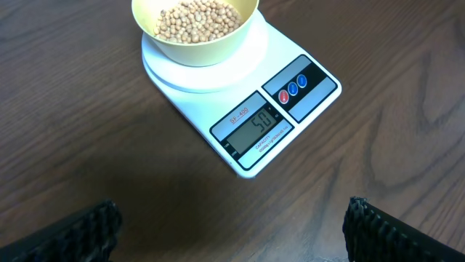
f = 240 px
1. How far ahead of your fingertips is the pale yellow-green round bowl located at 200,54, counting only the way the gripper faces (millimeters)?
150 millimeters
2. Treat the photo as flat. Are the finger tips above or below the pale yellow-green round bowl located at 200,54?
Below
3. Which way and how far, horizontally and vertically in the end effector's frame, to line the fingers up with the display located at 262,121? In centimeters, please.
Right by 2.9 centimeters; down by 2.2 centimeters
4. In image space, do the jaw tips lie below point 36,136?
Yes
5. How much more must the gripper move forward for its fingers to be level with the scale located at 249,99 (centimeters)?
16.2 centimeters
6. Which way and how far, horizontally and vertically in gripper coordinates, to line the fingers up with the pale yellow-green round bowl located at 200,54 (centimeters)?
Left by 2.9 centimeters; up by 4.1 centimeters
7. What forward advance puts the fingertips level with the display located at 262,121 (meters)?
0.146 meters
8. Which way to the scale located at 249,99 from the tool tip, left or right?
Right
